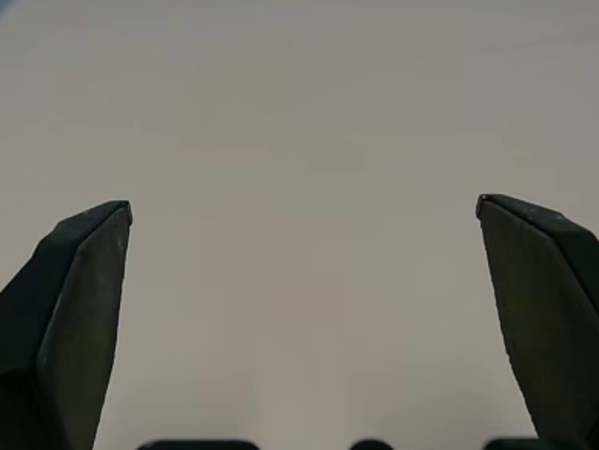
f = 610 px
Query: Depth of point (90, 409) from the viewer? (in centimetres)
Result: 9.1 centimeters
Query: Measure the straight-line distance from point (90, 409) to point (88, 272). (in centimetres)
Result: 2.1 centimeters
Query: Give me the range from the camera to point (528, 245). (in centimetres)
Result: 10.8 centimeters
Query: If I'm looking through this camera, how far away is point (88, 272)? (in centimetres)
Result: 9.5 centimeters
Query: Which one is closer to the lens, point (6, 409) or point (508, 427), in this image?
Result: point (6, 409)
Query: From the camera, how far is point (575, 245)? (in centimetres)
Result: 9.9 centimeters
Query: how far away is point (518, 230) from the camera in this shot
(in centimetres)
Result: 11.2 centimeters
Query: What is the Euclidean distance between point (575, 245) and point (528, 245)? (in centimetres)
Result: 1.0 centimeters
